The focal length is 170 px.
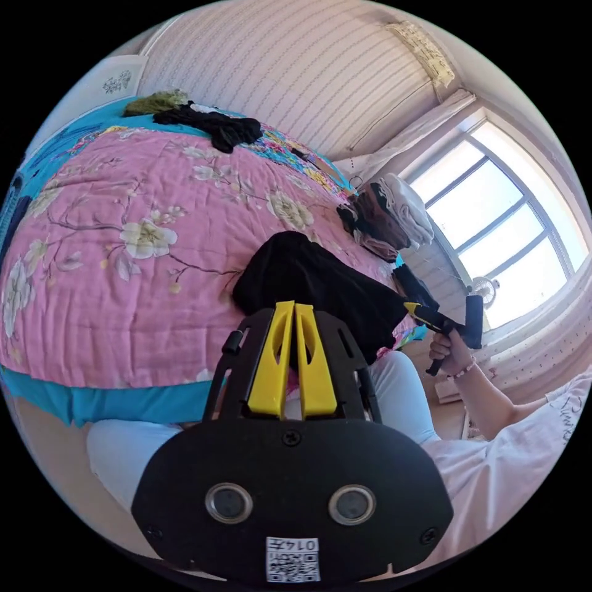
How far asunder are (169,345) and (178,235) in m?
0.214

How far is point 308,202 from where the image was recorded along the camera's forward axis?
70.4cm

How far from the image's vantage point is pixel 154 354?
19.4 centimetres

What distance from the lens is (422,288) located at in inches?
31.12

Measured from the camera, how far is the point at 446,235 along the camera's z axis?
1.585m

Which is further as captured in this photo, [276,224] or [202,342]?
[276,224]

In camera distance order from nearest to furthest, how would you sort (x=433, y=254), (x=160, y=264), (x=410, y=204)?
1. (x=160, y=264)
2. (x=410, y=204)
3. (x=433, y=254)

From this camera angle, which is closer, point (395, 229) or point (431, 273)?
point (395, 229)

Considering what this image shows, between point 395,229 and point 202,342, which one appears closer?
point 202,342

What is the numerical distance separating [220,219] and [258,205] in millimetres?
180

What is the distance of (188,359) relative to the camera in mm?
225

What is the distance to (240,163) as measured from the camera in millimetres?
549

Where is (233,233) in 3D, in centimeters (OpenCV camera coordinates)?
(-15.7, -16.3, 38.0)

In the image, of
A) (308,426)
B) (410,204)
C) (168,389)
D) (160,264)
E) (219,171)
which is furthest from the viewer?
(410,204)

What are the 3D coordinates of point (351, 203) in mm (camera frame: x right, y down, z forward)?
(305, -574, 899)

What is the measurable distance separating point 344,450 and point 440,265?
7.037ft

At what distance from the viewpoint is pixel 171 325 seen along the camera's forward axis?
0.222 meters

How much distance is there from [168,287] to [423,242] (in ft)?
3.528

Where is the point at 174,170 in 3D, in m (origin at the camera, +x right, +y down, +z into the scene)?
(-0.363, -0.383, 0.338)

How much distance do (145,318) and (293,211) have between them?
0.580 metres

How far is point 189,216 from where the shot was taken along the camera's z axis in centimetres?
31.7

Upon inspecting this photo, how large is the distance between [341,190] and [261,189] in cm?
104.6

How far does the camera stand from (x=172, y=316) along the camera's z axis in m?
0.227
